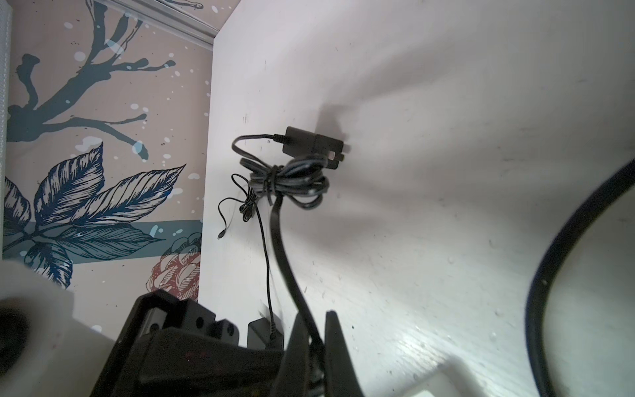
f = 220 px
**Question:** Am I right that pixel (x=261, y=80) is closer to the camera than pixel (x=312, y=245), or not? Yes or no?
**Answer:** No.

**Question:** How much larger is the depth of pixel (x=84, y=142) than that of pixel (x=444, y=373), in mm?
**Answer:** 334 millimetres.

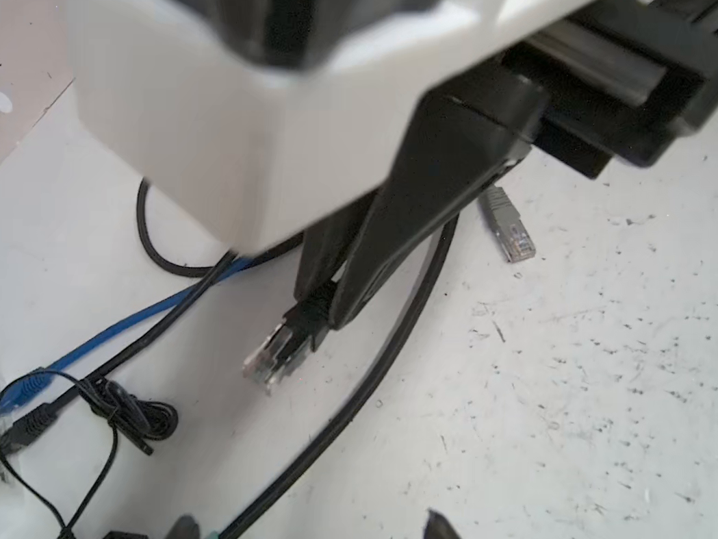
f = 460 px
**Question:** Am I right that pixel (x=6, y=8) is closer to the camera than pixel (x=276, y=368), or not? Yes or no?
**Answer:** No.

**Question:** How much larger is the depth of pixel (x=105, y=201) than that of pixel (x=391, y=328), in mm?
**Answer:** 114 millimetres.

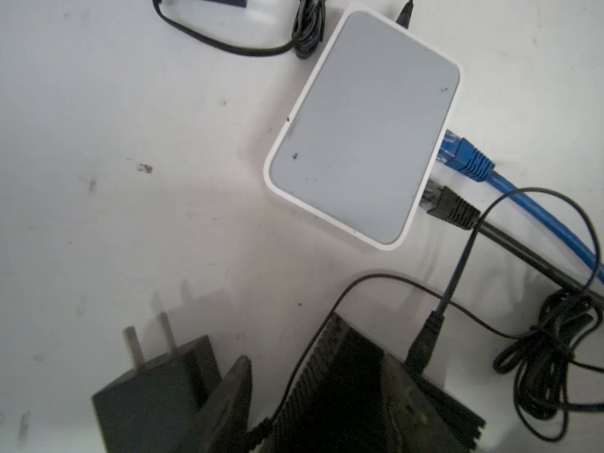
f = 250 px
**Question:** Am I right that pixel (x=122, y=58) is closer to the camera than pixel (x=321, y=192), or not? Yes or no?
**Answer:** No.

